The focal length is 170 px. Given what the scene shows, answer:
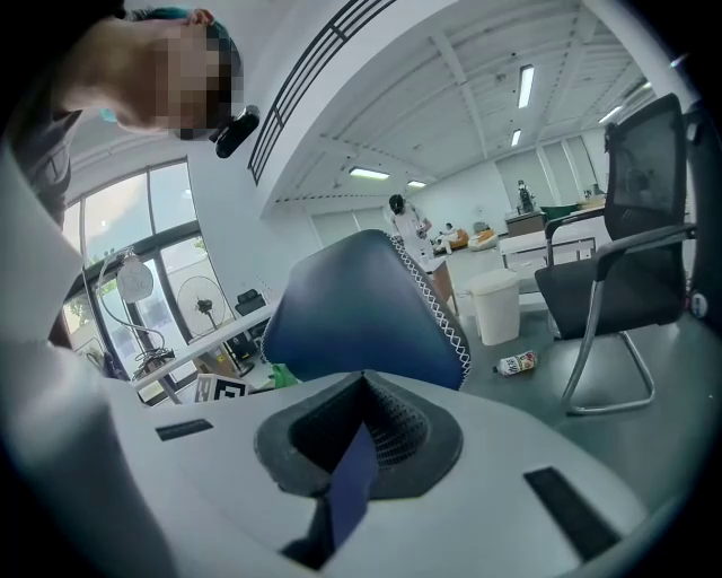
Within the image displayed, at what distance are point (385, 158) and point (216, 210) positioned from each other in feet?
11.852

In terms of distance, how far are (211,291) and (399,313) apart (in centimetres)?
382.9

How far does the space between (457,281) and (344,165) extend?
3.228 meters

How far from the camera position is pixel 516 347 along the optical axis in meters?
0.780

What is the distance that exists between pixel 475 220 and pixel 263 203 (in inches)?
244.34

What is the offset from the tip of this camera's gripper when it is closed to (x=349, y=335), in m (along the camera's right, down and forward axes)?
(-0.016, 0.026, 0.172)

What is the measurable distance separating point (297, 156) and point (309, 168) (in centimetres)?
88.8

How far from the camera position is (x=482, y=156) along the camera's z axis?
390.8 centimetres

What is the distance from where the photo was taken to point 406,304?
0.722ft

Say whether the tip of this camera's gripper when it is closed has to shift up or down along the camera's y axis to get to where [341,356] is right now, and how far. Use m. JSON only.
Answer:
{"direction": "down", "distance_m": 0.068}

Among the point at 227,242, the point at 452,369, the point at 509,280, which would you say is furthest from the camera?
the point at 227,242

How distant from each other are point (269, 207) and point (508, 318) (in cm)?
382.1

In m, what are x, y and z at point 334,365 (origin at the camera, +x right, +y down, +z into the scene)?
(-0.053, 0.145, 0.304)

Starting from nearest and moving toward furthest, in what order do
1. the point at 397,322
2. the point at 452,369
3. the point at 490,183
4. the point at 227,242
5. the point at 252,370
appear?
the point at 452,369 < the point at 397,322 < the point at 252,370 < the point at 227,242 < the point at 490,183

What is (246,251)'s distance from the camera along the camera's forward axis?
295.9cm

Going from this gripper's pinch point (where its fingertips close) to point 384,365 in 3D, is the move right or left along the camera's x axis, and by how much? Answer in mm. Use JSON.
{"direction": "right", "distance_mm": 39}

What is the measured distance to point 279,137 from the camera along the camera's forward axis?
1.818 m

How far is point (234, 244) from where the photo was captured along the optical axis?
2.812 meters

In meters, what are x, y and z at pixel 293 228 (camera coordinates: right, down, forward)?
(-1.595, -1.380, 3.685)

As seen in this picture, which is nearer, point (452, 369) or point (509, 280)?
point (452, 369)

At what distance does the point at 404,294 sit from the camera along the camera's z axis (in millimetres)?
225

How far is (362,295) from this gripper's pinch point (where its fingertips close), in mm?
169

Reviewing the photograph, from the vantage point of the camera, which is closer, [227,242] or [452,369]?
[452,369]

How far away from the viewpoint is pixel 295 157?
74.05 inches

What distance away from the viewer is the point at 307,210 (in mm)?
3940

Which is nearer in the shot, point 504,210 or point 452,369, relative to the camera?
point 452,369

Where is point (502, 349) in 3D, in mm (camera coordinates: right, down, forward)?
(834, 365, 824)
